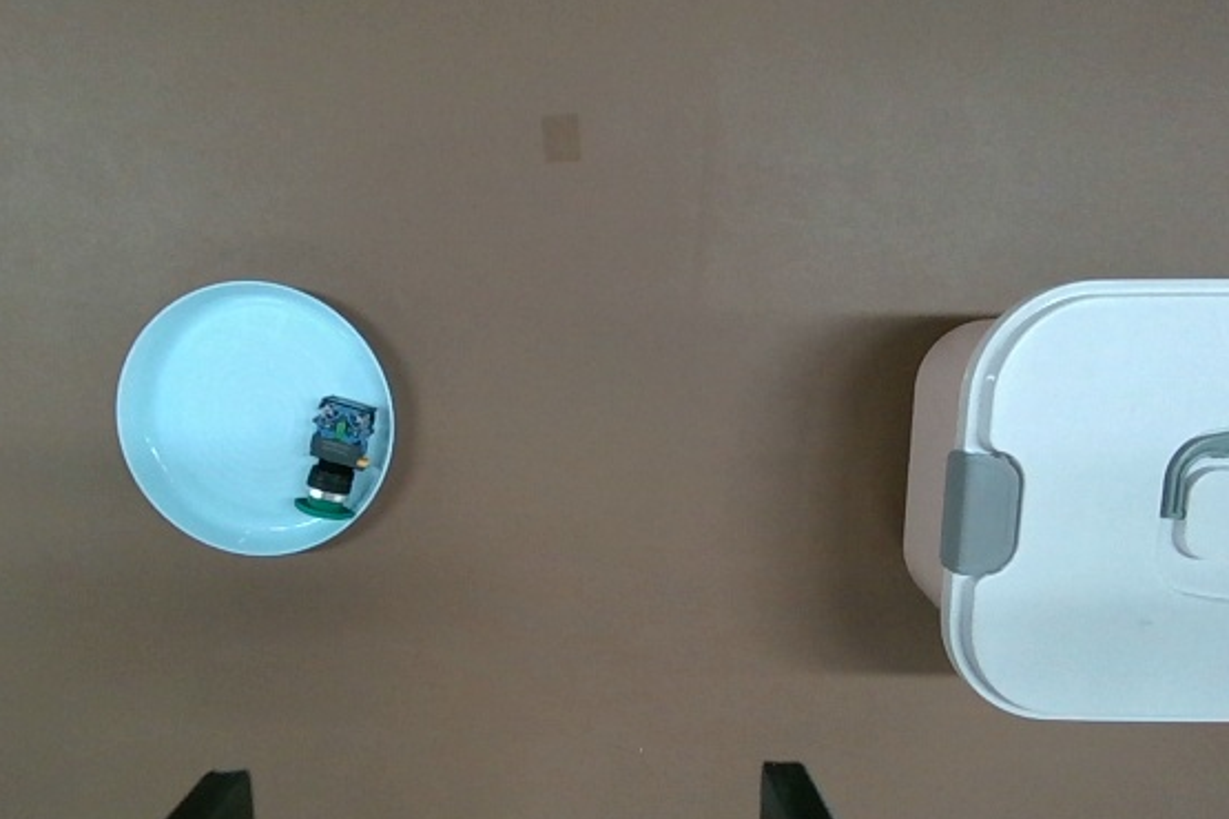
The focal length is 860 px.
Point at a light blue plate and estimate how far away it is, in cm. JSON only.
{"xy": [218, 437], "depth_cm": 59.1}
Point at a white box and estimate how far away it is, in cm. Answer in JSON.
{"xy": [1114, 496], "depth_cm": 44.1}
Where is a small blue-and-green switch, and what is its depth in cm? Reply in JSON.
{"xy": [342, 450], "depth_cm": 55.9}
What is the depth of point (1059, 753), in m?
0.628
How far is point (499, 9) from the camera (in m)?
0.543
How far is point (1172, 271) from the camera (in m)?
0.567
